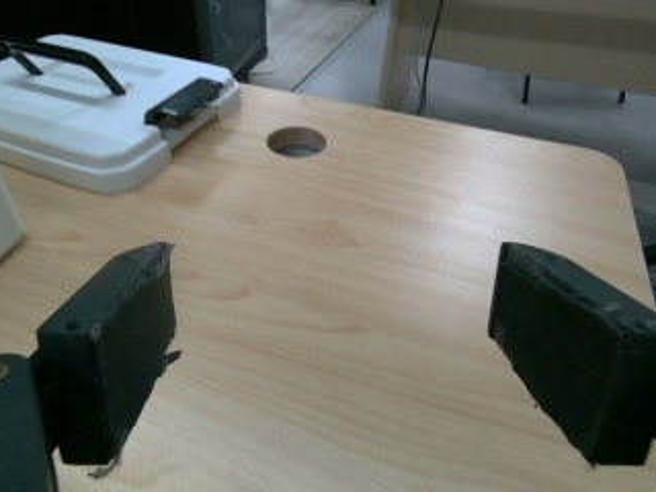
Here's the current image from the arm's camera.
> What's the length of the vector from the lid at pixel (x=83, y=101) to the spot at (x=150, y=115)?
About 73mm apart.
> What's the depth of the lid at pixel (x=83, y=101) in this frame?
It's 341mm away.
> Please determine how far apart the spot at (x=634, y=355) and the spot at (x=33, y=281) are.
Around 275mm.
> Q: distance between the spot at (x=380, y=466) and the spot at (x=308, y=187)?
They're about 194mm apart.
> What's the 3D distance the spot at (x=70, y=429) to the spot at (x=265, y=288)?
I get 184mm.
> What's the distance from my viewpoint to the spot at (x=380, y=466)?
That's 184mm.
